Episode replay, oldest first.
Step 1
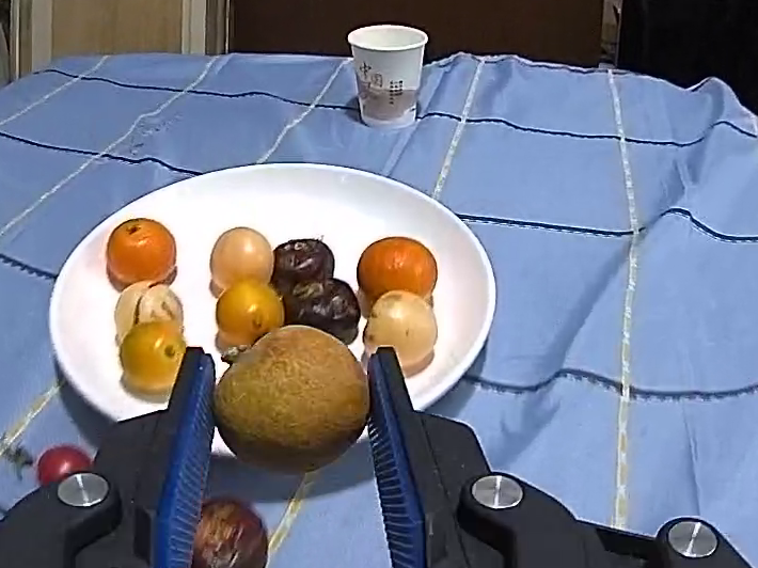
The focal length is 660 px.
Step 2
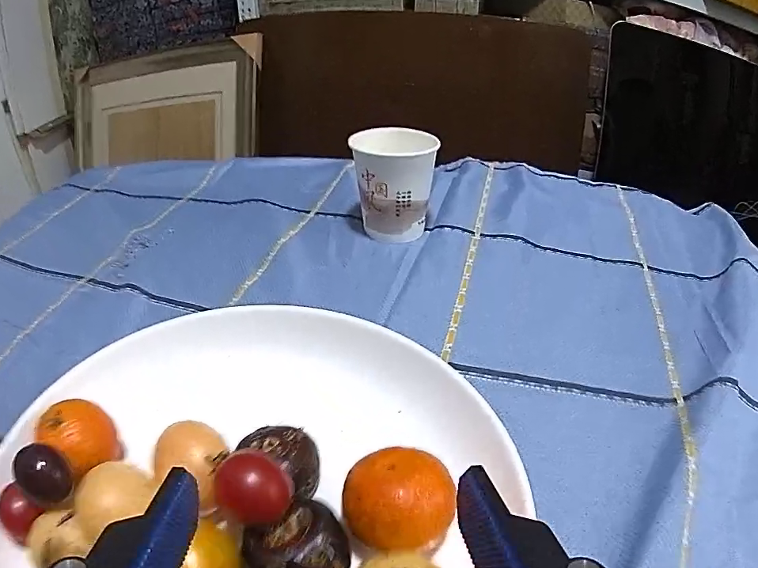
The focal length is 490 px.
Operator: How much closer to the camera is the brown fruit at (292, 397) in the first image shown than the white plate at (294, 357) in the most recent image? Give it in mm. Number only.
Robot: 165
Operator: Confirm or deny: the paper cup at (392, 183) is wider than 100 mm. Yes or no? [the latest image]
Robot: no
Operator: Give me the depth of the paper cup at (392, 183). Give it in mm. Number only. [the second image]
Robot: 363
